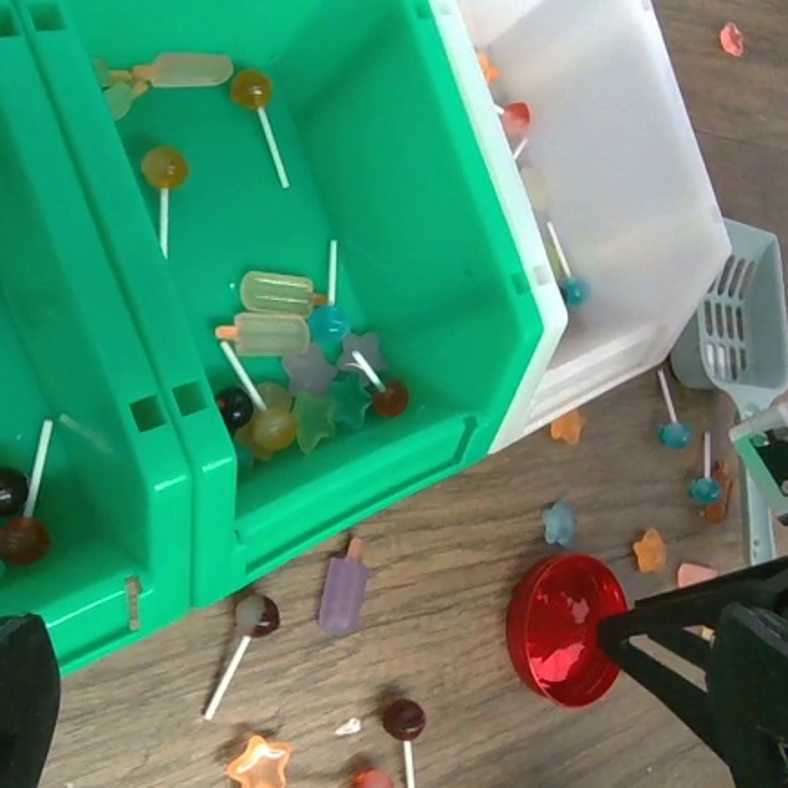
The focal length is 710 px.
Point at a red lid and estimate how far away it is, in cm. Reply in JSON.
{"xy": [566, 593], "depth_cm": 31.5}
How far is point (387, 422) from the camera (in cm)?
26.0
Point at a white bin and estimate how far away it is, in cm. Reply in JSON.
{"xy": [566, 29], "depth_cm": 30.3}
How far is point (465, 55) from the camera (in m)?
0.22
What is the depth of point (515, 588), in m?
0.31
